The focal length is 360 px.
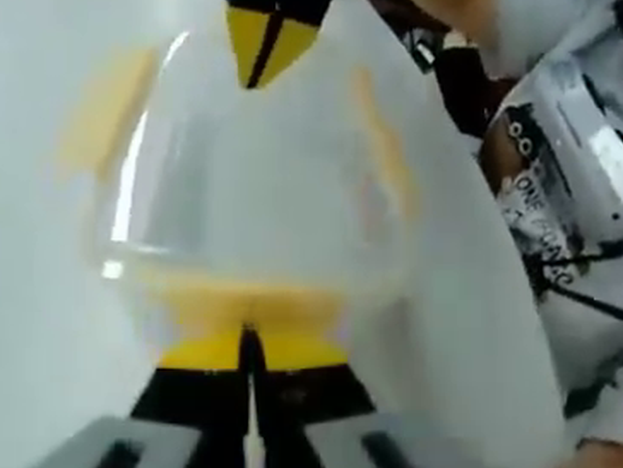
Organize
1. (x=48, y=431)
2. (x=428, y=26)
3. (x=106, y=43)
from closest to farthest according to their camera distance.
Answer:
(x=48, y=431)
(x=106, y=43)
(x=428, y=26)

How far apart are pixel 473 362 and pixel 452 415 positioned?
36 mm

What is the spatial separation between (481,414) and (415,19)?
99.9 centimetres

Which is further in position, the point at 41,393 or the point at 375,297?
the point at 375,297

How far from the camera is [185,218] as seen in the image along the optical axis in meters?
0.215

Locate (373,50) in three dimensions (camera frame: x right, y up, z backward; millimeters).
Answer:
(87, 225, -412)

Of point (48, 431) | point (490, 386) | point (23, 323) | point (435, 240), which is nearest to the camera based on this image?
point (48, 431)

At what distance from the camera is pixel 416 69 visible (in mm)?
405

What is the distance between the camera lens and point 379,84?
35.9 centimetres

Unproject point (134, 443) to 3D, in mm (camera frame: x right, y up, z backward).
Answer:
(-30, -41, -53)

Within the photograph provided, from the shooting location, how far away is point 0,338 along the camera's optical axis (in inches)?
5.44

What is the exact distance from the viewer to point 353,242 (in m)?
0.232

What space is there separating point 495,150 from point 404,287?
213 mm

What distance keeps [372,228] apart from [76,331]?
191mm

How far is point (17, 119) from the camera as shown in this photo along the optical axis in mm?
227

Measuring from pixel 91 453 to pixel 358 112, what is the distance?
323 mm

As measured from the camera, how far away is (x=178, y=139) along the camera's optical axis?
0.831ft

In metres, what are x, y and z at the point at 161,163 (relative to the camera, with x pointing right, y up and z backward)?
(-0.105, 0.048, -0.236)

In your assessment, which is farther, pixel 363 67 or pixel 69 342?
pixel 363 67

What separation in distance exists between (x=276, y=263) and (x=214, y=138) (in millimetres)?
116

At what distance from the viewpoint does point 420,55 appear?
41.64 inches

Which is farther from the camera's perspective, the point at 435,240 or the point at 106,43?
the point at 106,43

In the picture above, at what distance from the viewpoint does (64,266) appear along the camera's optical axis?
17.5cm
